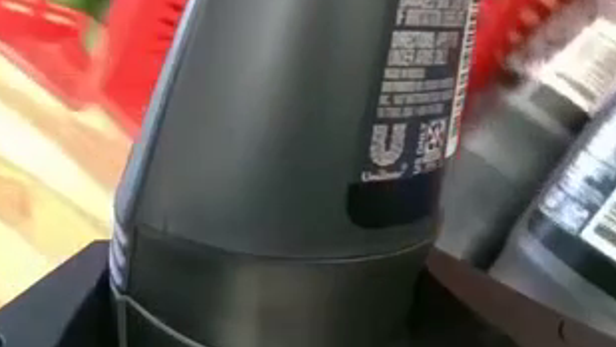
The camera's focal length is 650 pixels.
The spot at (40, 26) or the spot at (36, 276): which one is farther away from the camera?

spot at (36, 276)

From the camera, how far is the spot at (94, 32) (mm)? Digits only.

309

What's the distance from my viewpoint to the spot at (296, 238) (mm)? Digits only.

78

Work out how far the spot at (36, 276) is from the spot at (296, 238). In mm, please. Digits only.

338

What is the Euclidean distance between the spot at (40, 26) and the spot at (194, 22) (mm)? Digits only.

282

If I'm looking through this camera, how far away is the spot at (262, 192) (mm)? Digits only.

76

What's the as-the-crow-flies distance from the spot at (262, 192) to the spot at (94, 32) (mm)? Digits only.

264

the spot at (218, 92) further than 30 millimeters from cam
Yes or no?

yes

